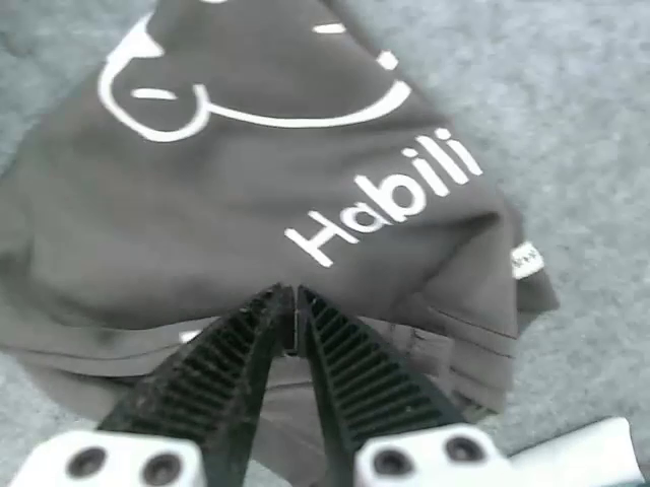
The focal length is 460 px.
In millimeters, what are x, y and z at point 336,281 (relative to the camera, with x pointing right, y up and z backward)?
(1, -12, -151)

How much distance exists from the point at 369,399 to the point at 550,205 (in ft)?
0.375

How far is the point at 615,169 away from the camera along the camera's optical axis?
0.165 m

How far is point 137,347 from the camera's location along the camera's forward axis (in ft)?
0.512

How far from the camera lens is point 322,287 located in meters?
0.152

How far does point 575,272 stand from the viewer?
7.08 inches

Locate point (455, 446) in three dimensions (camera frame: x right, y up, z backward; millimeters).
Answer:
(21, -35, -79)

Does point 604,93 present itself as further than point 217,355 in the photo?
Yes

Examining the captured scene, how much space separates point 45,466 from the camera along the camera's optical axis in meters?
0.071

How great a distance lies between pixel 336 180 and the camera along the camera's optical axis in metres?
0.143

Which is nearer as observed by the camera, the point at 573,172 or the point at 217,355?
the point at 217,355

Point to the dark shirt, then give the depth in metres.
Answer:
(245, 194), 0.145 metres

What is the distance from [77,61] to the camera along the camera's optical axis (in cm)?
14.1

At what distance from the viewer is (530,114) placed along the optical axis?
0.155 metres

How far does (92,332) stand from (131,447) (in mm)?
96

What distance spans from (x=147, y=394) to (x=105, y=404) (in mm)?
93

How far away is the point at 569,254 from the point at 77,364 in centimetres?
18.2

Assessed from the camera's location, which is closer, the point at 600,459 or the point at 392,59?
the point at 392,59
